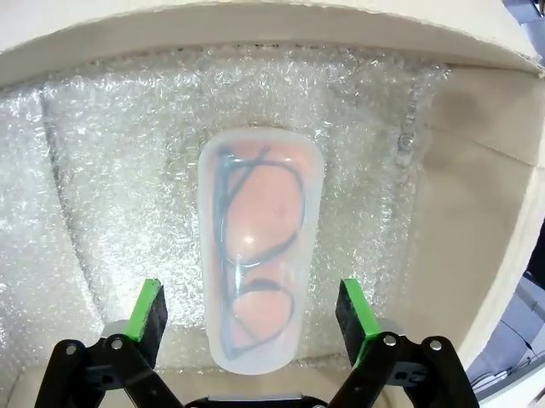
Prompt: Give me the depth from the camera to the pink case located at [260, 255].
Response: 16.9 cm.

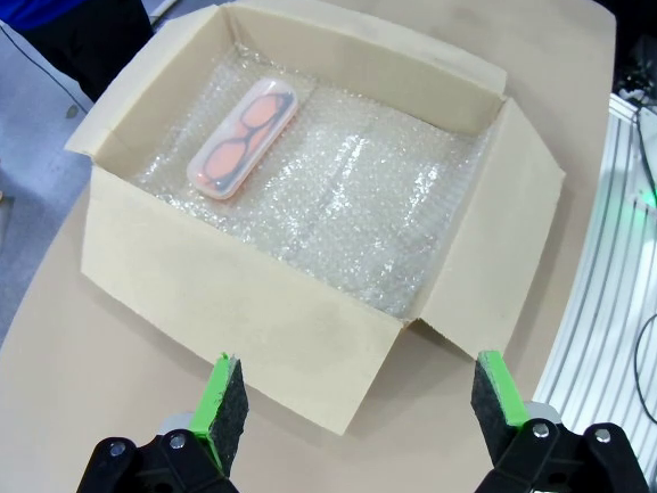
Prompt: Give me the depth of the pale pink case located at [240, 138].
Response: 44.6 cm.

